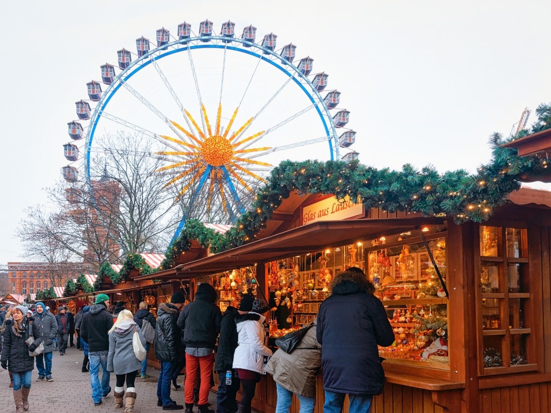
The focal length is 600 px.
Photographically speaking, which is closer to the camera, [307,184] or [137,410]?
[307,184]

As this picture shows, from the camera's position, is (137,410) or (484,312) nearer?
(484,312)

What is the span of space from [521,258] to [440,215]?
0.94 meters

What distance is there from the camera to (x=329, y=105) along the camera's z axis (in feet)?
73.4

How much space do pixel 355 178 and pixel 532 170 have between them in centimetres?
190

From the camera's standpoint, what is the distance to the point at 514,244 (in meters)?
5.55

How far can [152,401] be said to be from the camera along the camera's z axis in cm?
898

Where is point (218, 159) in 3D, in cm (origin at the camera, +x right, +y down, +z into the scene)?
(-186, -153, 1959)

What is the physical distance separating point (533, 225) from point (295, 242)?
2.27m

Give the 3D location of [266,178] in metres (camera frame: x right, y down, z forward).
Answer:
(-0.12, -0.35, 7.48)

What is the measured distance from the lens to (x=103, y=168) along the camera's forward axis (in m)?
26.0

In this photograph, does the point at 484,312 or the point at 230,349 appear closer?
the point at 484,312

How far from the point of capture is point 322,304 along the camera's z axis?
194 inches

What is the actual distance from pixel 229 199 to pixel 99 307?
11.4 meters

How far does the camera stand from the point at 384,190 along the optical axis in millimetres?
5266

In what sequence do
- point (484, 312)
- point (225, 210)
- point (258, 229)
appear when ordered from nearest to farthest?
point (484, 312) < point (258, 229) < point (225, 210)

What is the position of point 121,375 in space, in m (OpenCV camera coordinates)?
(-2.10, 2.30, 8.14)

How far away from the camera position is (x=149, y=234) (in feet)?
91.6

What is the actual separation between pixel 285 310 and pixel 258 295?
51 cm

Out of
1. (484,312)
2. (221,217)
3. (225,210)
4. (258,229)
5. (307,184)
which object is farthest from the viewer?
(221,217)

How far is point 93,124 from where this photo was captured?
2025cm

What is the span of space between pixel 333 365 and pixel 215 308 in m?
3.38

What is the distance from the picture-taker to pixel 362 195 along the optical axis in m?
5.50
